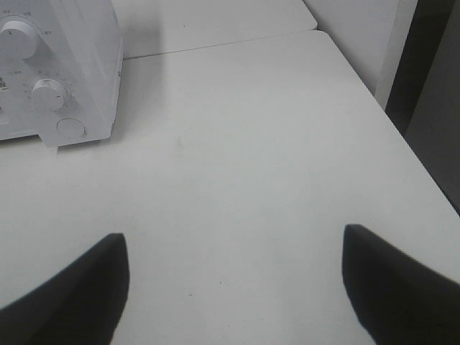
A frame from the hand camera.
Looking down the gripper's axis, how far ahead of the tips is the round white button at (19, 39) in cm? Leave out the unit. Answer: 31.3
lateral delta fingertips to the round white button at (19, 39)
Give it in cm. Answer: left: 21.9
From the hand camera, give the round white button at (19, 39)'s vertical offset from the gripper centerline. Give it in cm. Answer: up: 5.4
